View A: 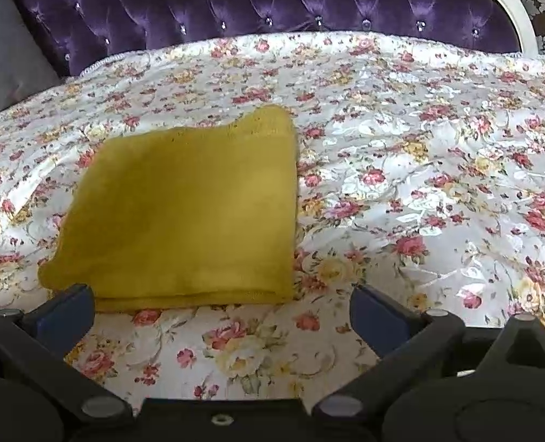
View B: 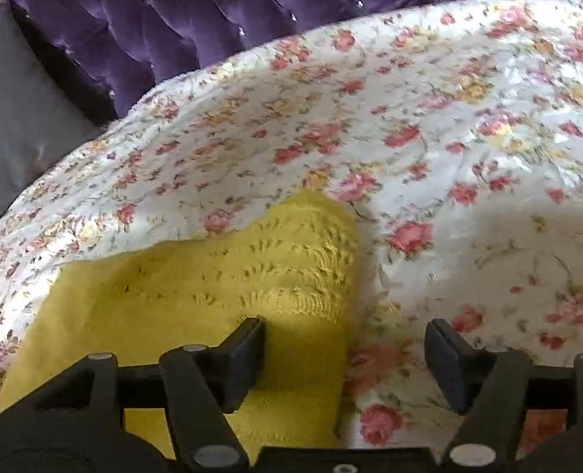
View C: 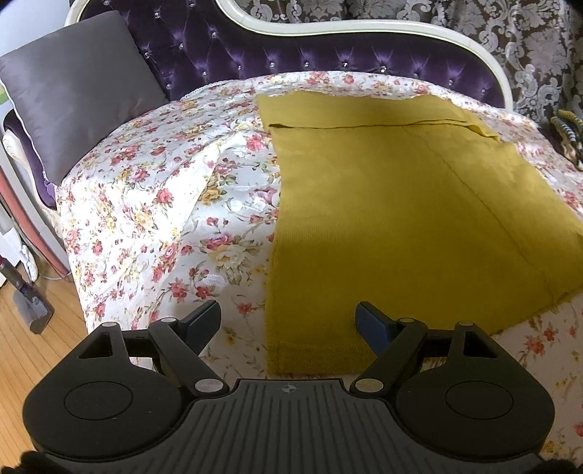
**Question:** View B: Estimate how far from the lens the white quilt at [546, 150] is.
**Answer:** 0.203 meters, roughly.

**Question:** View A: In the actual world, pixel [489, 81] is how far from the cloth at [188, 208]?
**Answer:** My estimate is 0.493 meters.

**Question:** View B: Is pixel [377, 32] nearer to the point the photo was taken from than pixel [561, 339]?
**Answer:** No

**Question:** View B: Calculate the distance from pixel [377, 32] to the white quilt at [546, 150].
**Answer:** About 0.267 meters, straight-line.

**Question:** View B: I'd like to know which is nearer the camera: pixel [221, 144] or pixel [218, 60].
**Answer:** The closer one is pixel [221, 144].

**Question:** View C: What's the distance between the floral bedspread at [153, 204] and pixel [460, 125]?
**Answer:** Just about 0.498 meters.

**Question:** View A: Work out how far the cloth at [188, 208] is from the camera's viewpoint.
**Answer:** Looks like 0.315 meters.

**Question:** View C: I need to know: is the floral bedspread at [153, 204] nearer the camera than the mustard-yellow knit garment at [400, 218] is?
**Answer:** No

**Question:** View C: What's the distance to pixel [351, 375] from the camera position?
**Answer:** Depth: 0.132 meters.

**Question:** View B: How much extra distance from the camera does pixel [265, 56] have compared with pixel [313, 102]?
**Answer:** Just about 0.114 meters.

